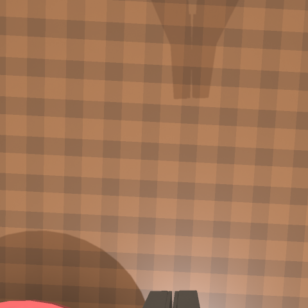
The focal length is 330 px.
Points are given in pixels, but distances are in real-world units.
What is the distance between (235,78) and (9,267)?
0.173m

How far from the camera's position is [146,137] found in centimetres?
19.1

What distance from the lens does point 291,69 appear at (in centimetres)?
17.8

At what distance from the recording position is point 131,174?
0.194m

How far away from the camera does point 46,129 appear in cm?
19.8

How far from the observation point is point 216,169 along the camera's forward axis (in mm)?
188

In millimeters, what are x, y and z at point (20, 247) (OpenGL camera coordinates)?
(-78, -55, -206)

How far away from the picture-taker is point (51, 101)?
0.196 meters

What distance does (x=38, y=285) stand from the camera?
20.7cm

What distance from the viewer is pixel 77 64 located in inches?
7.57

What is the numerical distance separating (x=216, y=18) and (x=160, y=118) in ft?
0.209

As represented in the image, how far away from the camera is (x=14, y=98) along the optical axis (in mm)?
198

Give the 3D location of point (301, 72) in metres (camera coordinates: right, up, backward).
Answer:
(0.083, 0.046, -0.177)

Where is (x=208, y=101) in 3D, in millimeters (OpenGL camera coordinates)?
(31, 30, -185)

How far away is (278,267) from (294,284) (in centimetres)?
1.4

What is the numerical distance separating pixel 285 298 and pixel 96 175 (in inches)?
5.25
